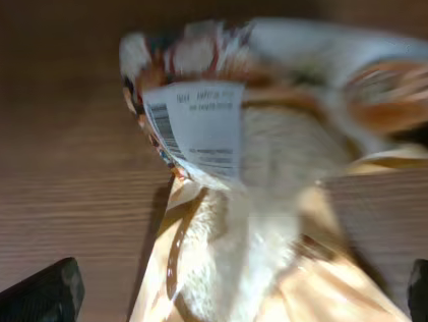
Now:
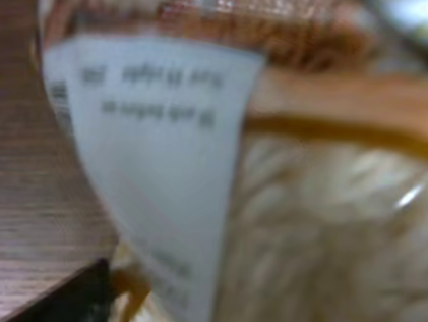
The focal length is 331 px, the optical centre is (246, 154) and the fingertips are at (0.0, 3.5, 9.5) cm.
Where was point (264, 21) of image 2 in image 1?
[242, 72]
